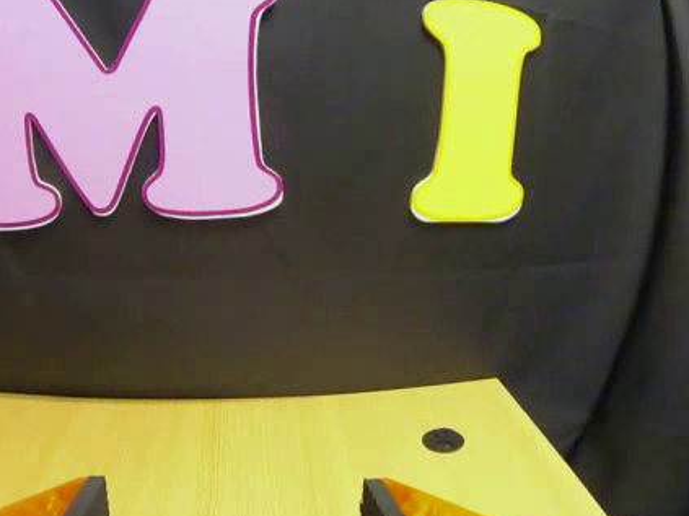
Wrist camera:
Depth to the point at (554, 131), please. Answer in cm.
64.8 cm
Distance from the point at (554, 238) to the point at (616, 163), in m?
0.165 m
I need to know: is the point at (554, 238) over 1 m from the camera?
nope
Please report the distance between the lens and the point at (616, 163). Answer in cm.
69.3 cm
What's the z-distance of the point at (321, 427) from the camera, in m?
0.673 m
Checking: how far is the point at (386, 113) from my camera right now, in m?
0.586 m
